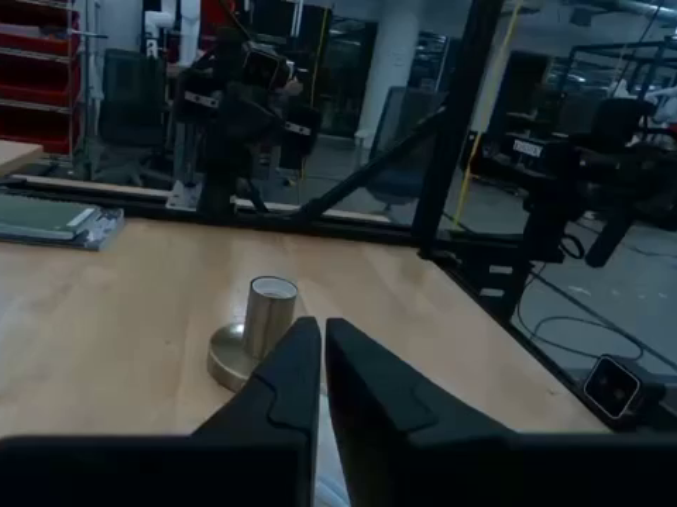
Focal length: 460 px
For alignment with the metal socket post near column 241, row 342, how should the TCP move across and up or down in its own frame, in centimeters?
left by 4.4, then down by 15.5
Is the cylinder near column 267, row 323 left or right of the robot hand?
left
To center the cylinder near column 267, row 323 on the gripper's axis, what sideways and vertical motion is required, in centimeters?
left by 2.1, then down by 12.1
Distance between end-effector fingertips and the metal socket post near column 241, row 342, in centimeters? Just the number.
30.6
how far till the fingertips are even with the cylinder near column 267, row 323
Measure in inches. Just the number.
9.2
